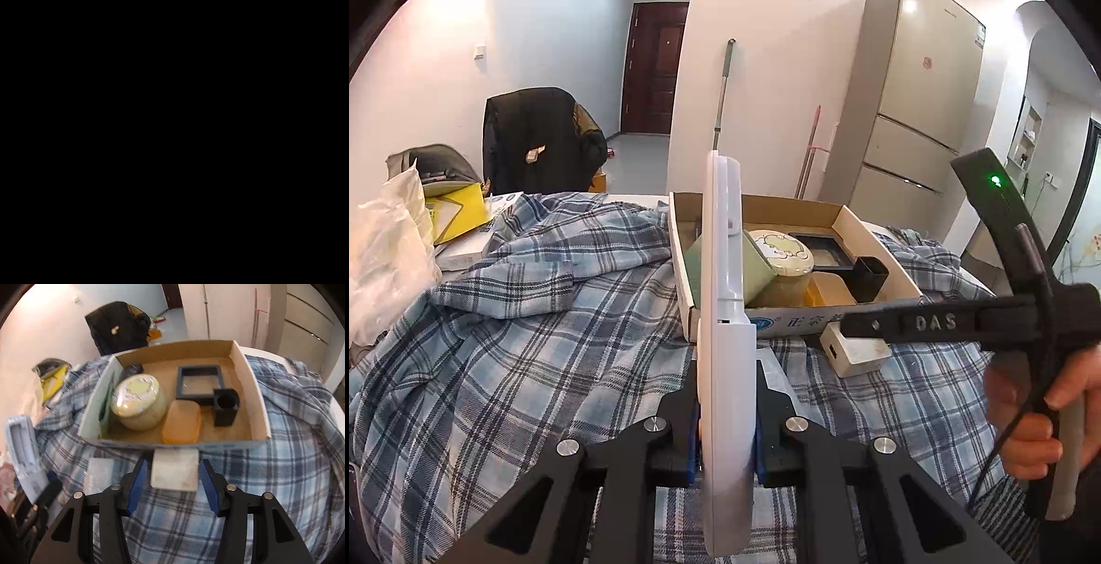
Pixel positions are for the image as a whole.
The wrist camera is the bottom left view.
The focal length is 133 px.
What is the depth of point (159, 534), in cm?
11.7
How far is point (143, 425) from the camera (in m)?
0.162
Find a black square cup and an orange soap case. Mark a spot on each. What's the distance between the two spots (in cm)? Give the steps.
Black square cup: at (225, 408), depth ≈ 12.8 cm
Orange soap case: at (181, 422), depth ≈ 15.5 cm
Difference across the image ≈ 4.6 cm
Depth difference = 15.5 - 12.8 = 2.7 cm
Total distance = √(difference across the image² + depth difference²) = √(4.6² + 2.7²) = 5.3 cm
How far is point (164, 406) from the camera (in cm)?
16.9
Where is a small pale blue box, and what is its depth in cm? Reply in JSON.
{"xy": [100, 472], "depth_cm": 14.6}
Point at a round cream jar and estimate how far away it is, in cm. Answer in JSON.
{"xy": [137, 402], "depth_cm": 14.5}
